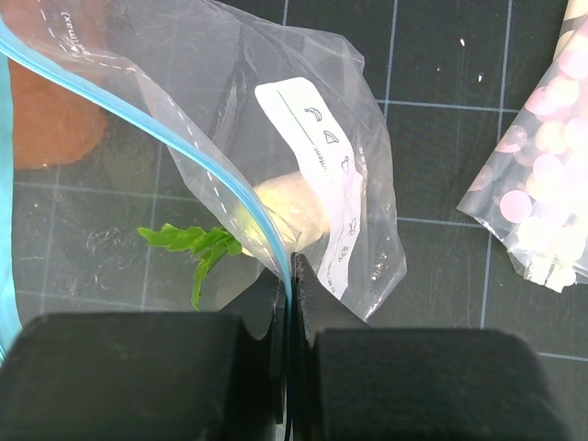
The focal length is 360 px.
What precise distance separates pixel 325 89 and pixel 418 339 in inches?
12.95

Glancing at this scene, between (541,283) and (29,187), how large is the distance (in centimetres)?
49.4

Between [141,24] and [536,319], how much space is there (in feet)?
1.519

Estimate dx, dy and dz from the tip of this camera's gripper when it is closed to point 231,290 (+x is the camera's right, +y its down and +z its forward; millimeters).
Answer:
(-58, 49, 190)

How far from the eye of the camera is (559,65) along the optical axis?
0.980 feet

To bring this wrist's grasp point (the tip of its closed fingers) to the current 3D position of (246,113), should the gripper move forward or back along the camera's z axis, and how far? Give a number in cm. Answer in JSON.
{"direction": "forward", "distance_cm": 18.9}

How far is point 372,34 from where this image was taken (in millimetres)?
339

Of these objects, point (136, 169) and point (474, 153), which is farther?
point (136, 169)

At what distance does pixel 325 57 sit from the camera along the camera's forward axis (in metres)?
0.338

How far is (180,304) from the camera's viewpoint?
34.3cm

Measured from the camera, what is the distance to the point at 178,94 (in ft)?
1.127

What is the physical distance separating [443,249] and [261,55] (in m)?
0.250

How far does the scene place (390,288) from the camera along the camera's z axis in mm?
328

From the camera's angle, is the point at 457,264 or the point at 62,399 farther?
the point at 457,264

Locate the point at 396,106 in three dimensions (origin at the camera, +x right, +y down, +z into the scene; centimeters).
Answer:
(9.4, -10.6, 33.5)

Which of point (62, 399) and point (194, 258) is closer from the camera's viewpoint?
point (62, 399)

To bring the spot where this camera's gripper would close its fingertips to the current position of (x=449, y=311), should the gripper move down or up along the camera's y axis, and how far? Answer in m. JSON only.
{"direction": "down", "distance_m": 0.065}

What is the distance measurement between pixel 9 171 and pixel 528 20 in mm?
524

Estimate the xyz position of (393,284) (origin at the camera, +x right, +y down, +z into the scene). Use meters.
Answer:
(0.090, 0.059, 0.328)

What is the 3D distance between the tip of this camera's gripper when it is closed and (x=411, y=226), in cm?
21.1

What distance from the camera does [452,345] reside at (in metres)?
0.033

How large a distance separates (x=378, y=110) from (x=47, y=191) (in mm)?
335

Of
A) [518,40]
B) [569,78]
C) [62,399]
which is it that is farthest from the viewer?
[518,40]

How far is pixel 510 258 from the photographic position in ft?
1.053

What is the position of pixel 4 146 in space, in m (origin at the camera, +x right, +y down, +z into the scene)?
(-0.296, -0.075, 0.362)

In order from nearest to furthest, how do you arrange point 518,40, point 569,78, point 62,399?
1. point 62,399
2. point 569,78
3. point 518,40

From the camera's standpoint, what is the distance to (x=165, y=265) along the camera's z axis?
1.132ft
